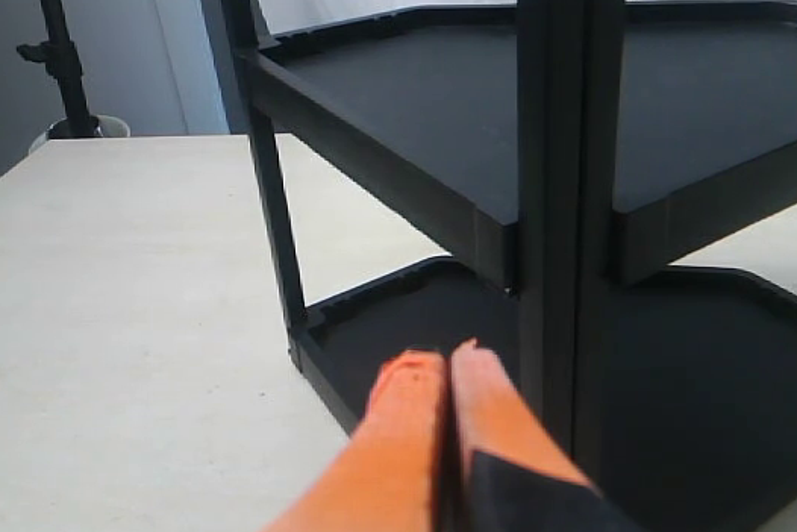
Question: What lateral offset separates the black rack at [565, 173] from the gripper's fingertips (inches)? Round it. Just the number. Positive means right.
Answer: 1

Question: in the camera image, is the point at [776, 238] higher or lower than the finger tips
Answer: higher

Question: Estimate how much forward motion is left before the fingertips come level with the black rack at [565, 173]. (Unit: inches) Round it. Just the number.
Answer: 3

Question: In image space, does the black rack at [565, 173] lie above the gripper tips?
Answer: yes

